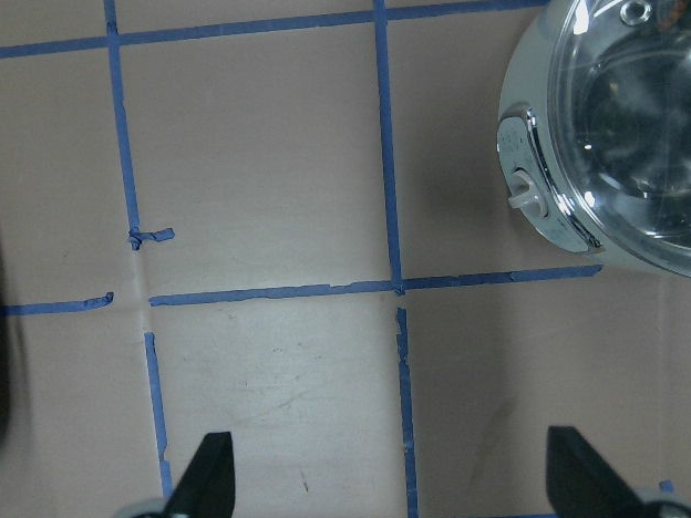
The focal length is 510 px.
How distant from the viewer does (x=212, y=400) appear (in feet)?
1.62

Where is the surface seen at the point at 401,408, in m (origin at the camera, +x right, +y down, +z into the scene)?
(0.053, 0.142, 0.485)

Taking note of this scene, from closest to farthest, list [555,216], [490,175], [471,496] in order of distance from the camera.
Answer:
[555,216], [490,175], [471,496]

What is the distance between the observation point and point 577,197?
1.045ft

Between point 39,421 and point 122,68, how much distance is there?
350 millimetres

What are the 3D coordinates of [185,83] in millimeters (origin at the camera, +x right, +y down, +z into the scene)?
(-143, -157, 458)

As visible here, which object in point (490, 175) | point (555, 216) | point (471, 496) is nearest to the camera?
point (555, 216)

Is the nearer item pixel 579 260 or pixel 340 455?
pixel 579 260

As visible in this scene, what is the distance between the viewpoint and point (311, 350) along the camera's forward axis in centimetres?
48.3

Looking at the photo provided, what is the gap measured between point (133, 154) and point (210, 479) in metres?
0.41

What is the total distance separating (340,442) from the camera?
49.2 centimetres

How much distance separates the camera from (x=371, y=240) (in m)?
0.47

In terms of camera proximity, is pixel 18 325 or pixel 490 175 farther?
pixel 18 325

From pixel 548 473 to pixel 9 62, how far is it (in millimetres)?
539

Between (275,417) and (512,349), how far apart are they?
233mm

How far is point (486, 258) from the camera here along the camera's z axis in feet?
1.52

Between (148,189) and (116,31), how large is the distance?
0.468 ft

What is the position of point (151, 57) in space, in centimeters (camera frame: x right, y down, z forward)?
(-17.3, -18.1, 45.6)

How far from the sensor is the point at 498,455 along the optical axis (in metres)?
0.49

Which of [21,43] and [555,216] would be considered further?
[21,43]

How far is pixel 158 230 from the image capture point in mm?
476

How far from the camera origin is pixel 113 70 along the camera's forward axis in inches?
18.10

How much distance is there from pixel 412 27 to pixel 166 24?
0.22m
